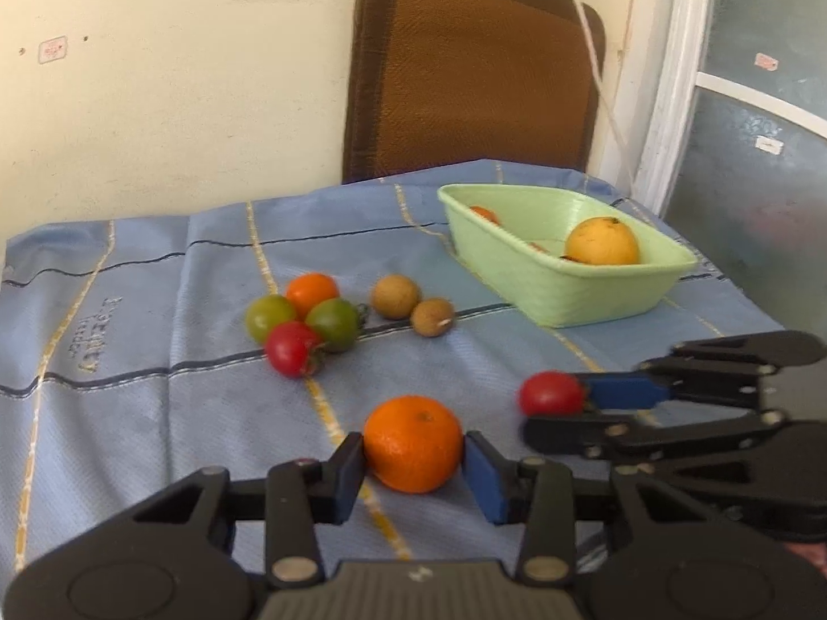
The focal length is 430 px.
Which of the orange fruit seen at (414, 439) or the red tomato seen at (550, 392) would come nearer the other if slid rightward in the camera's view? the orange fruit
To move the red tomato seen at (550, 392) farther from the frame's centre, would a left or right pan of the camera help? left
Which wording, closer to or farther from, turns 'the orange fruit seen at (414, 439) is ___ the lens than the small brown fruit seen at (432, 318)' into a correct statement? closer to
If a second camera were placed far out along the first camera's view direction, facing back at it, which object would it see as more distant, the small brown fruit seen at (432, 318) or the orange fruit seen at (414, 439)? the orange fruit
